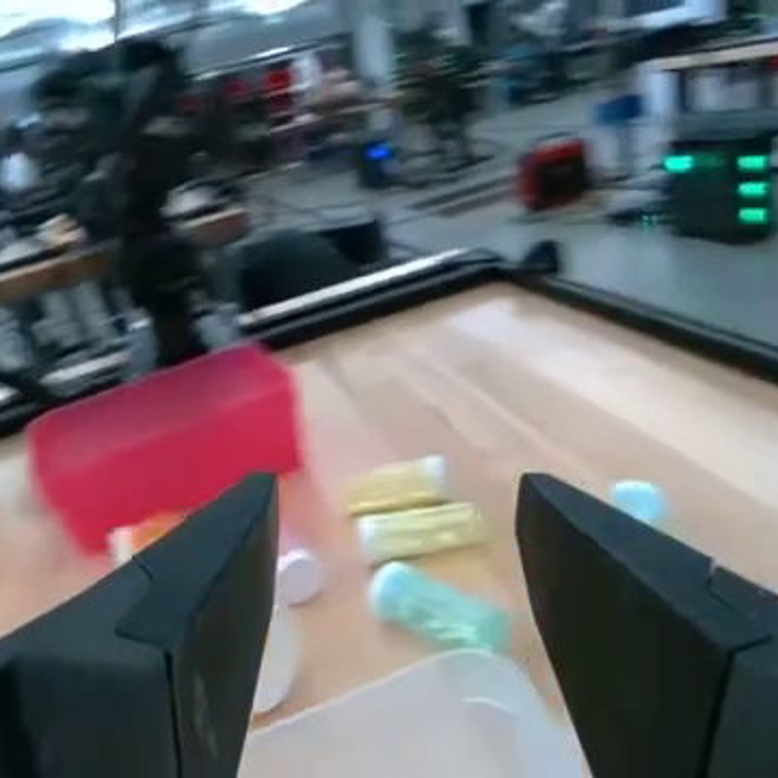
Query: What is the Euclidean distance from the gripper fingertips to the white cap near <299, 565>?
Options: 40.0cm | 26.3cm
Result: 26.3cm
Query: How far in front of the end effector tip, along its axis, is the bottle near <413, 601>?
Options: 29.9cm | 16.7cm
Result: 16.7cm
Query: how much do we translate the arm in the plane normal to the approach direction to target the bottle near <413, 601>
Options: left 2.4cm, down 14.7cm | left 2.4cm, up 14.7cm | right 2.4cm, up 14.7cm | right 2.4cm, down 14.7cm
Result: right 2.4cm, down 14.7cm
